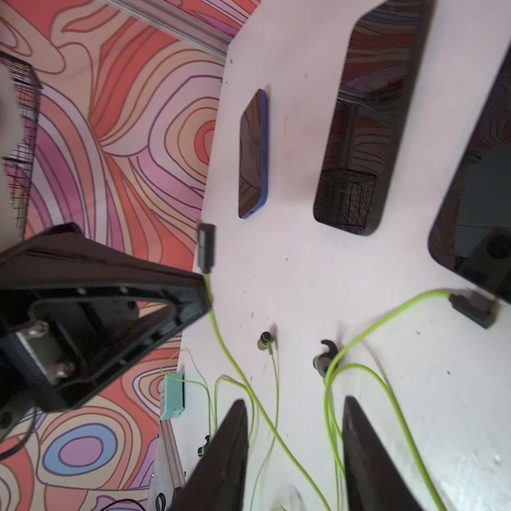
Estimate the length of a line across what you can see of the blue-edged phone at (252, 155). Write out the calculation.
Physical size: about 15.3 cm
Edges: (252, 213), (254, 95)
Size in pixels = sqrt((254 - 252)^2 + (213 - 95)^2) = 118 px
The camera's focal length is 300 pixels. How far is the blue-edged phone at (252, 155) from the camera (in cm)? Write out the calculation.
Depth = focal length * physical size / size in pixels = 300 * 15.3 / 118 = 38.9 cm
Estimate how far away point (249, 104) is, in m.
0.41
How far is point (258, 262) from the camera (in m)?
0.35
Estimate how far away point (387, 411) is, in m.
0.17
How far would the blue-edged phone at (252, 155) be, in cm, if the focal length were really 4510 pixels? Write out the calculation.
Depth = focal length * physical size / size in pixels = 4510 * 15.3 / 118 = 584.8 cm
